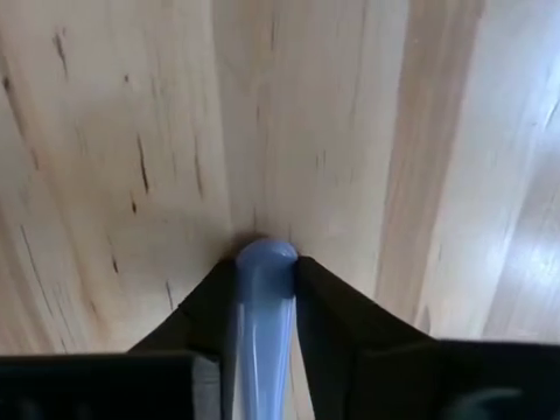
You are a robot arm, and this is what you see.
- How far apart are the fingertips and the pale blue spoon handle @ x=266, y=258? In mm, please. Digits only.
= 7
